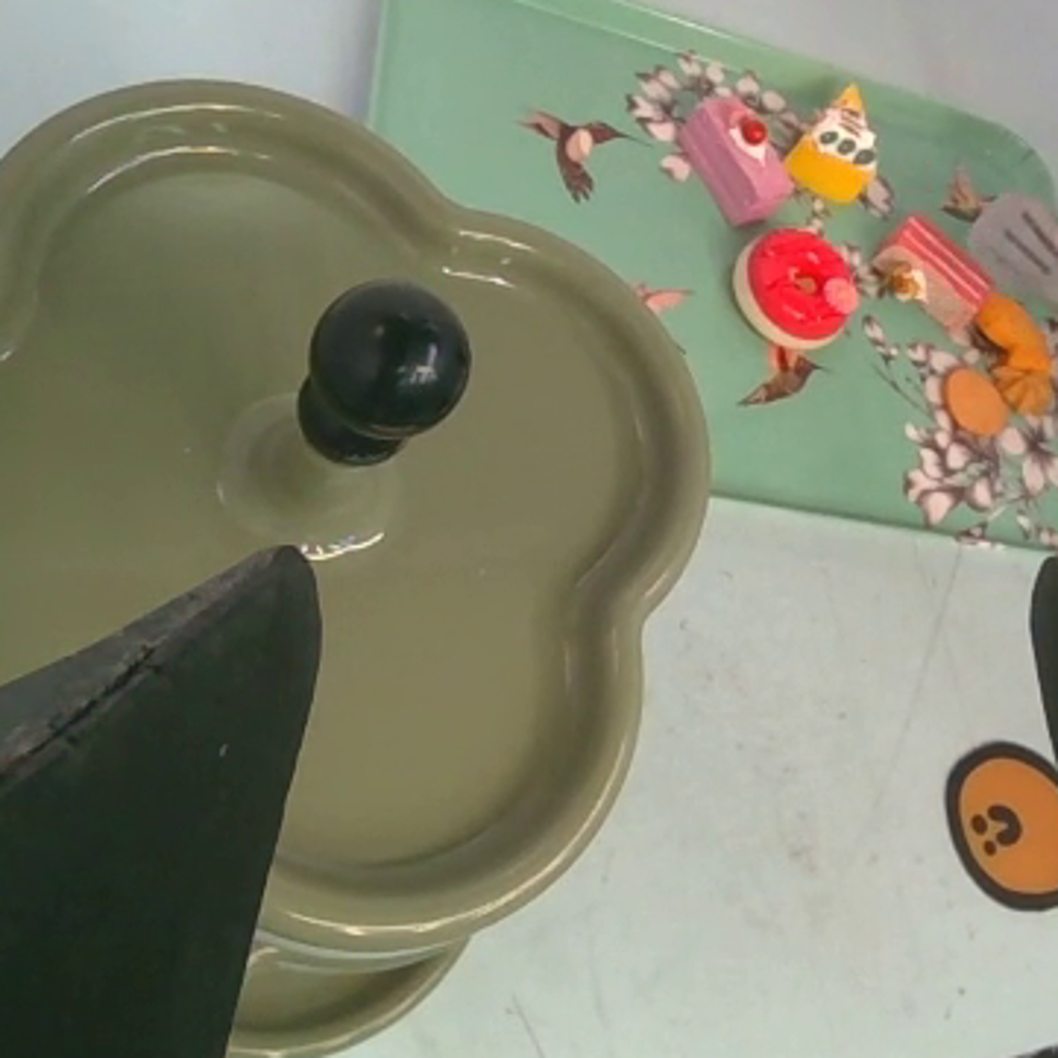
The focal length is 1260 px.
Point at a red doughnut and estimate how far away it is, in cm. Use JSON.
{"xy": [789, 268], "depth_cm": 68.4}
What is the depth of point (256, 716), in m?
0.126
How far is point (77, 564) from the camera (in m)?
0.254
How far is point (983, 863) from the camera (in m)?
0.621
